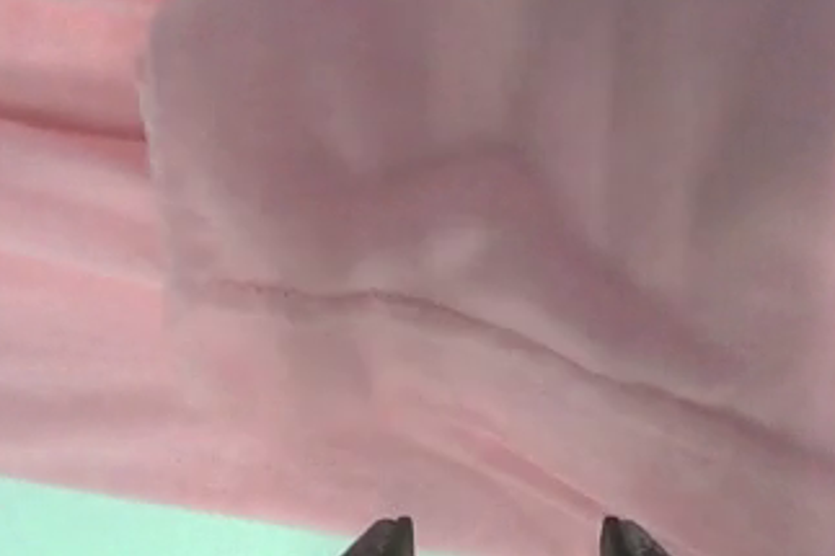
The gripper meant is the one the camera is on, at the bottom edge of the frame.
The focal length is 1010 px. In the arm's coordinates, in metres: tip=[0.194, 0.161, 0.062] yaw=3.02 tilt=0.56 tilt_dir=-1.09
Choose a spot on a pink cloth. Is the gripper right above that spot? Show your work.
Pink cloth: at (802, 187)
Going straight down, the gripper lands at: (582, 405)
Gap right in the picture ≈ 0.034 m
Gap up in the picture ≈ 0.042 m
Picture right, in the arm's axes = (cos(yaw), sin(yaw)) = (cos(3.02), sin(3.02)) = (-0.993, 0.121)
Picture up, in the arm's axes = (-sin(yaw), cos(yaw)) = (-0.121, -0.993)
Move = gap right × picture right + gap up × picture up = 0.034 × (-0.993, 0.121) + 0.042 × (-0.121, -0.993) = (-0.039, -0.038) m
Target = tip + move = (0.194, 0.161) + (-0.039, -0.038) = (0.155, 0.123) m
Distance to move = √((-0.039)² + (-0.038)²) = 0.054 m
Lined up (within 0.02 m)? 0.054 ≥ 0.02, so no
